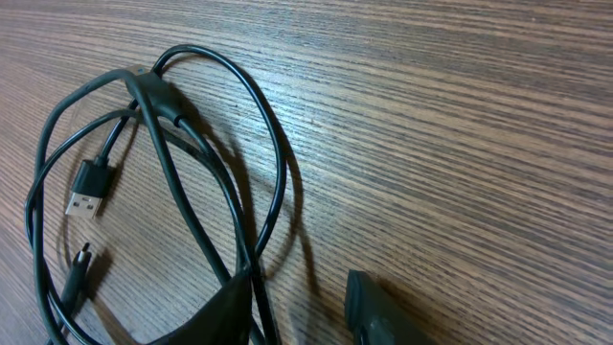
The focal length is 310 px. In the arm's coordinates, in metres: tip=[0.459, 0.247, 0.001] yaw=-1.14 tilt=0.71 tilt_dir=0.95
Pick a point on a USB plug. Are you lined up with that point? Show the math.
USB plug: at (92, 182)
Going straight down, the gripper lands at: (316, 279)
Offset right in the image ≈ -0.114 m
Offset up in the image ≈ 0.038 m
Image right, in the arm's axes = (cos(yaw), sin(yaw)) = (cos(-1.14), sin(-1.14)) = (0.418, -0.909)
Image up, in the arm's axes = (-sin(yaw), cos(yaw)) = (0.909, 0.418)
Move = offset right × image right + offset up × image up = -0.114 × (0.418, -0.909) + 0.038 × (0.909, 0.418) = (-0.013, 0.120) m
Target = tip + move = (0.459, 0.247) + (-0.013, 0.120) = (0.446, 0.367) m
Distance to move = √((-0.013)² + 0.120²) = 0.121 m
Lined up (within 0.02 m)? 0.121 ≥ 0.02, so no
